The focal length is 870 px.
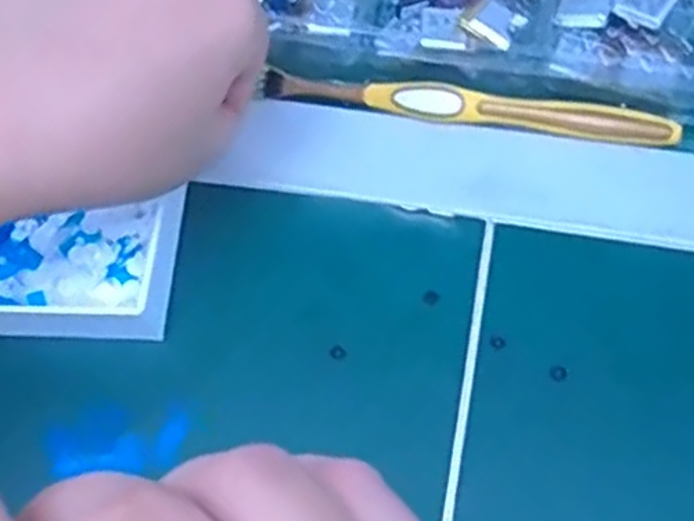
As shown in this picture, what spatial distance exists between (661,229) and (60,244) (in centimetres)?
21.5

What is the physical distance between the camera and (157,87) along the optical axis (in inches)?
9.47

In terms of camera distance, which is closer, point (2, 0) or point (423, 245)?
point (2, 0)

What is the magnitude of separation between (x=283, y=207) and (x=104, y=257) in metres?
0.07

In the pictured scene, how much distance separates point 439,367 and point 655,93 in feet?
0.47

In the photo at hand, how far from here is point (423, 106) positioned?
1.092ft

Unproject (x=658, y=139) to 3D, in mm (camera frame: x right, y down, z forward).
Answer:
(120, -47, 331)

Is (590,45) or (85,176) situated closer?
(85,176)

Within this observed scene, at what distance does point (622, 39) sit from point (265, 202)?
156 millimetres

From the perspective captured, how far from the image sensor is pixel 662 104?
1.110 ft

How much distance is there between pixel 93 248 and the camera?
0.31 meters

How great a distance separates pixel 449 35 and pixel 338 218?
9.0 cm

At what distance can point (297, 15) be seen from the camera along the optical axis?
355mm

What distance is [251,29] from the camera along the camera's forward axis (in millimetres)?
258

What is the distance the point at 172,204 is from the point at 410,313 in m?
0.10

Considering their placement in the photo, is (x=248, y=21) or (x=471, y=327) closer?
(x=248, y=21)

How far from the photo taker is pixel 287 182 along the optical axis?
32.9 cm

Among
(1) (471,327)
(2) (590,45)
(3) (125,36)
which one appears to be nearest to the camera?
(3) (125,36)

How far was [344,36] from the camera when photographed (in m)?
0.35

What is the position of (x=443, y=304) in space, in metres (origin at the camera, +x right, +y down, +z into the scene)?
(0.034, 0.015, 0.303)

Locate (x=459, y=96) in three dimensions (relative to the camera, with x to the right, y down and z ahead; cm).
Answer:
(4.3, -6.2, 32.9)

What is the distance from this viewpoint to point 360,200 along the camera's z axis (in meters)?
0.32

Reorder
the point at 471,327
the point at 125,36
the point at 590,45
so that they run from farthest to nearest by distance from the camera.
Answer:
the point at 590,45 → the point at 471,327 → the point at 125,36
